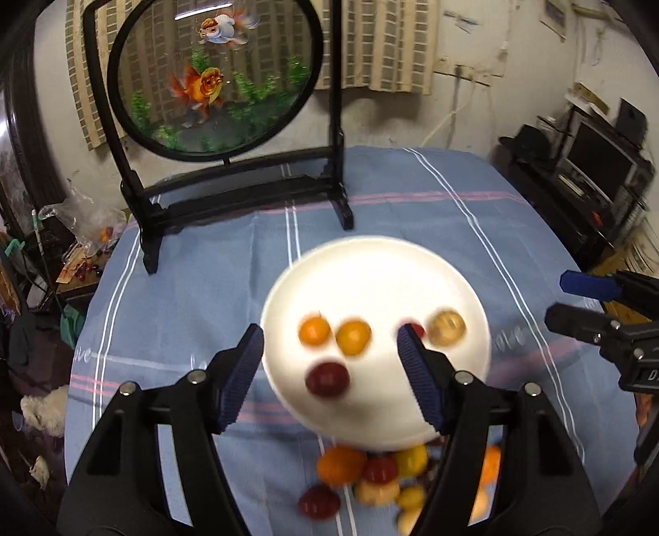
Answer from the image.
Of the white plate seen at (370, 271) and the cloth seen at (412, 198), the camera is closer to the white plate.
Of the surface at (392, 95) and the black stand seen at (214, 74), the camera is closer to the black stand seen at (214, 74).
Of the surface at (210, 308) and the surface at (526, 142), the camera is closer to the surface at (210, 308).
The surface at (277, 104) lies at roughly 29.3 cm from the camera.
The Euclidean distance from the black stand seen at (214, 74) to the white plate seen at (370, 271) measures 33.7 cm.
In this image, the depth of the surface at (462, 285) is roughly 28.5 cm.
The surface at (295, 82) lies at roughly 27.5 cm from the camera.
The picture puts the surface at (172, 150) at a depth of 28.9 cm.
